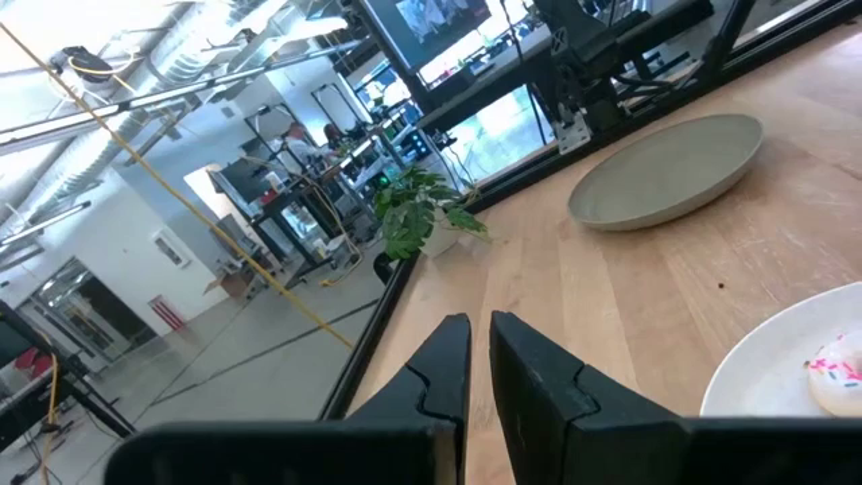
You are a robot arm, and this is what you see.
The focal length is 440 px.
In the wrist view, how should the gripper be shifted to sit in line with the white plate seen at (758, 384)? About 16.0 centimeters to the right and 9.0 centimeters down.
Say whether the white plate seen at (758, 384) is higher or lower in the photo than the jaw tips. In the photo, the white plate seen at (758, 384) appears lower than the jaw tips.
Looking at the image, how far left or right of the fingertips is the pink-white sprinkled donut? 18.0 centimeters to the right, more or less.
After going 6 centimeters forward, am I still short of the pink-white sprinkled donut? Yes
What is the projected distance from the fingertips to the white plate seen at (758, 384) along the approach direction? 9.3 centimeters along the approach axis.
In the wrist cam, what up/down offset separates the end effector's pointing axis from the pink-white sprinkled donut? 6.6 centimeters down relative to the gripper axis.
